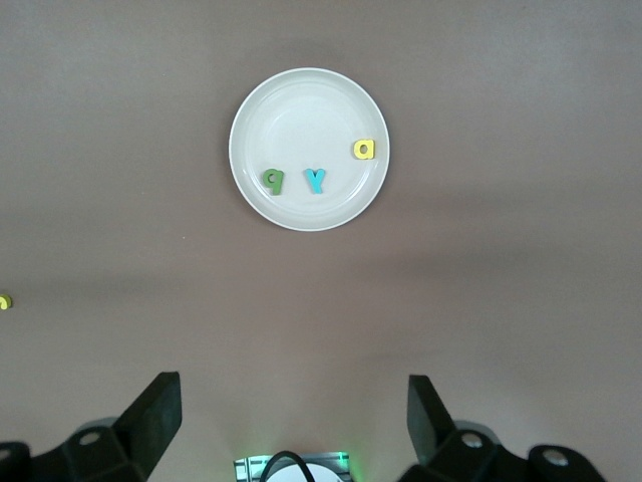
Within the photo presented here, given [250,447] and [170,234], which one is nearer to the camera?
[170,234]

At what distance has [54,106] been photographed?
46.6 centimetres

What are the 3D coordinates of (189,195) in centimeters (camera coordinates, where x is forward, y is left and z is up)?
(51.1, 17.7, 6.2)

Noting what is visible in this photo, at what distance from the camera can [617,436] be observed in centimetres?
69.0

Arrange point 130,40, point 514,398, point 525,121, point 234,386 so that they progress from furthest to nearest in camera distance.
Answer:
1. point 514,398
2. point 234,386
3. point 525,121
4. point 130,40

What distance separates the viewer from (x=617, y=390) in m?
0.657

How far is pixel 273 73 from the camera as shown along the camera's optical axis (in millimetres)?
470

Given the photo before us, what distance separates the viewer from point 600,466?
2.334 feet

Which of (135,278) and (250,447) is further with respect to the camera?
(250,447)

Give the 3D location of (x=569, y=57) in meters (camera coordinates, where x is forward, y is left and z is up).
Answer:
(0.485, -0.310, 0.233)

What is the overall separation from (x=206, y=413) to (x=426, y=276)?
1.356 ft

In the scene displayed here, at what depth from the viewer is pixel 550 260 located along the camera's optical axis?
0.572 metres

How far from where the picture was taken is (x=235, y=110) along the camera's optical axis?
1.579 ft

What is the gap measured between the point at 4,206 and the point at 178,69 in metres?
0.292

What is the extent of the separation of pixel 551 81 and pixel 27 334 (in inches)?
31.63

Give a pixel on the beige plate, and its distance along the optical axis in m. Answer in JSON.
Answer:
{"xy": [302, 105], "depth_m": 0.478}

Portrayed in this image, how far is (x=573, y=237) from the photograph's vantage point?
562 millimetres

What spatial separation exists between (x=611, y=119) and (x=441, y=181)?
23.8 centimetres
